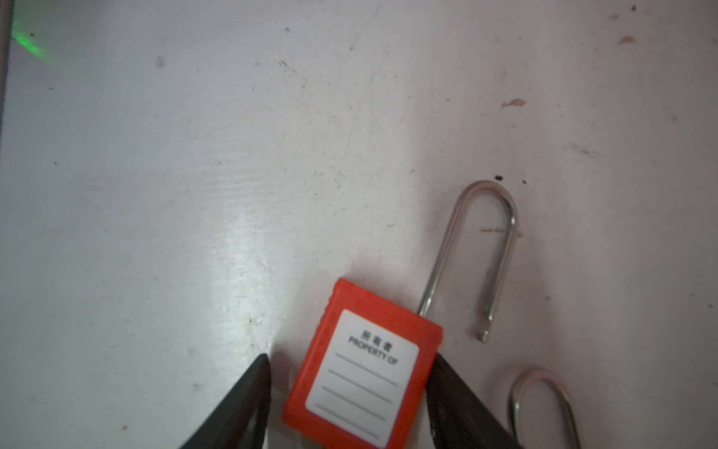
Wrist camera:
### Given the red padlock located at (x=361, y=373) and the spot at pixel (x=76, y=38), return the one closer to the camera.
the red padlock located at (x=361, y=373)

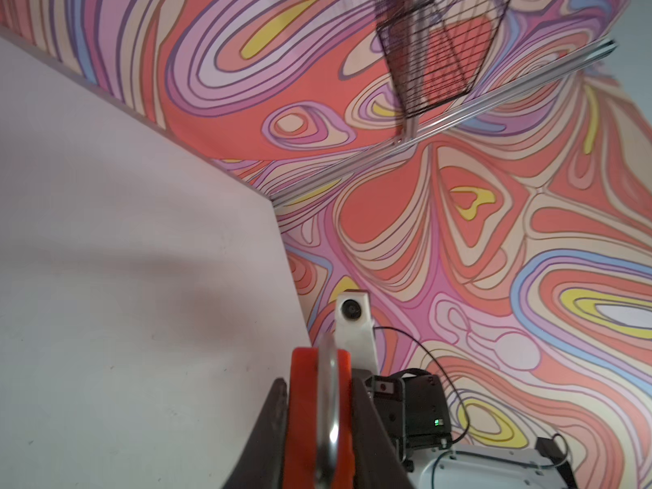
### Given the red padlock located at (x=302, y=423) and the spot at pixel (x=607, y=49), return the one closer to the camera.
the red padlock located at (x=302, y=423)

